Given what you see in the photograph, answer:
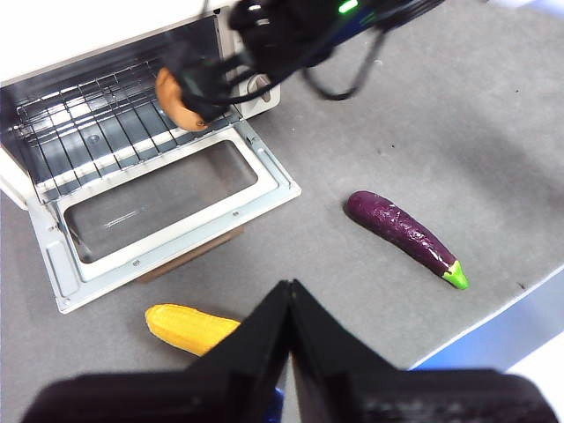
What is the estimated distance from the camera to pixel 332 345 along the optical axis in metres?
0.09

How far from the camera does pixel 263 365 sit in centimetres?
8.1

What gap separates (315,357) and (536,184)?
581mm

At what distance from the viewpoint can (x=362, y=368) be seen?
0.254 ft

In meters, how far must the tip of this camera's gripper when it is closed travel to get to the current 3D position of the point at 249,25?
0.28

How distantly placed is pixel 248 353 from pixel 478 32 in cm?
80.0

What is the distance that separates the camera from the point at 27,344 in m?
0.44

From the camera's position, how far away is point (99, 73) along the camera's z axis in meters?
0.58

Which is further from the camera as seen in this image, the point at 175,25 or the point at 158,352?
the point at 158,352

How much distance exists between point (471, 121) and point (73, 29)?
0.54 m

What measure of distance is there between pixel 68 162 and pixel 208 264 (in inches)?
8.59

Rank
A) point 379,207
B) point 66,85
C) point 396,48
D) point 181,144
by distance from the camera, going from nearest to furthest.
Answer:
point 379,207, point 181,144, point 66,85, point 396,48

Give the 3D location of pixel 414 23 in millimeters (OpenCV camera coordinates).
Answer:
(228, -342, 728)

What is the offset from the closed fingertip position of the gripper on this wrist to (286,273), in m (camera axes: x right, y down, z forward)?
(-0.003, 0.045, 0.362)

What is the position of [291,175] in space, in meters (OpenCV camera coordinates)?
(0.004, -0.051, 0.559)

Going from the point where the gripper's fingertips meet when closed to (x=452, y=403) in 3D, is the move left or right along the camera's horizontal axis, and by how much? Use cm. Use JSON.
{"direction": "right", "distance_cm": 2.0}

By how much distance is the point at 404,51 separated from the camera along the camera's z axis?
0.69 m

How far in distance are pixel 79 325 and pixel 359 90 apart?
0.51 meters

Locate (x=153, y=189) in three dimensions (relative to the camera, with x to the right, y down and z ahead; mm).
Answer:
(-183, -30, 544)

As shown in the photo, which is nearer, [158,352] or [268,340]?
[268,340]

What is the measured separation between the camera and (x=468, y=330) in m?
0.45

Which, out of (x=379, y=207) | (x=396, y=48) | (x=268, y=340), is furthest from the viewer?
(x=396, y=48)

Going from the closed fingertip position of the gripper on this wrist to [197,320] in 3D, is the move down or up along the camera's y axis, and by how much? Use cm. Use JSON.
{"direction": "down", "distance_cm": 8.2}

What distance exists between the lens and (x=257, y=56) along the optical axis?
336 millimetres

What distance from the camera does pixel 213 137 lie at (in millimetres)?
544

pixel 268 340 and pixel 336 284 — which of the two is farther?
pixel 336 284

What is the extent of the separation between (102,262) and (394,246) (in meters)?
0.34
